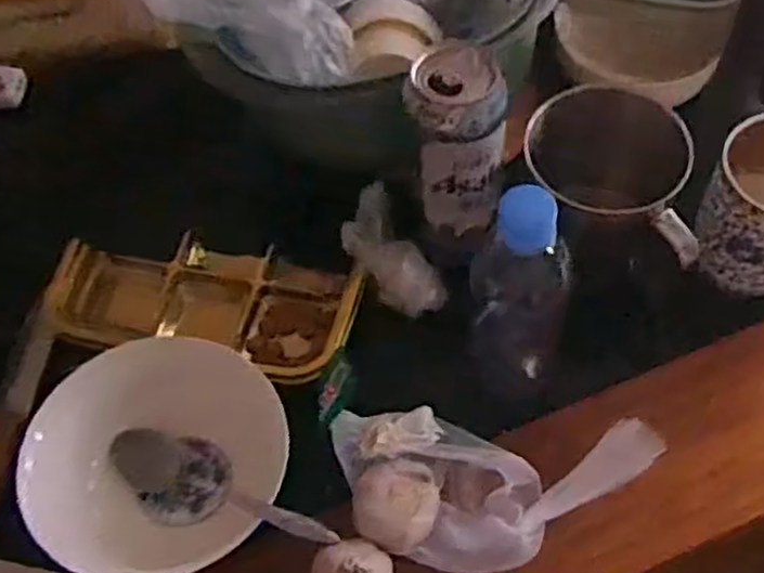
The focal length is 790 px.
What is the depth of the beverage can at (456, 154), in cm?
52.7
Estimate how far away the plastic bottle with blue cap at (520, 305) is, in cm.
51.9
